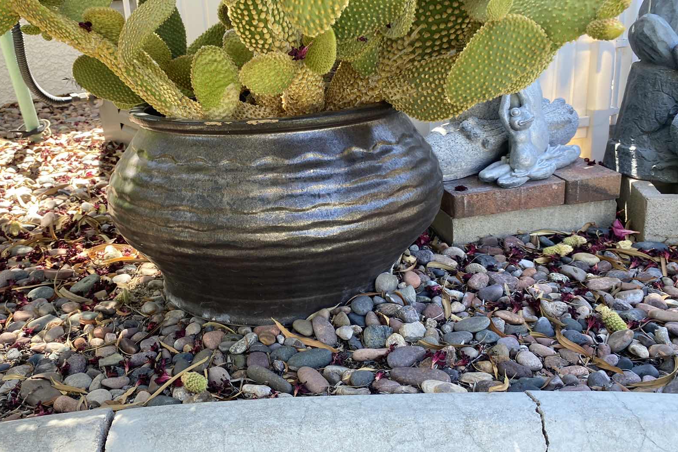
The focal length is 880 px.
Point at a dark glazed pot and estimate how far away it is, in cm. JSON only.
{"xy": [274, 207], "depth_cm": 109.8}
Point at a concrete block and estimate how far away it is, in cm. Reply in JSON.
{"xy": [523, 221], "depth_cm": 150.6}
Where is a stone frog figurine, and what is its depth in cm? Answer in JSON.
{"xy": [527, 142], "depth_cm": 149.3}
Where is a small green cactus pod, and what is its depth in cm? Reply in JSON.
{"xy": [499, 61], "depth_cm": 101.3}
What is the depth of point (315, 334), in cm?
119.7
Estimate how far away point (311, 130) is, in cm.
110.7
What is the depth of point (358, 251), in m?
1.143
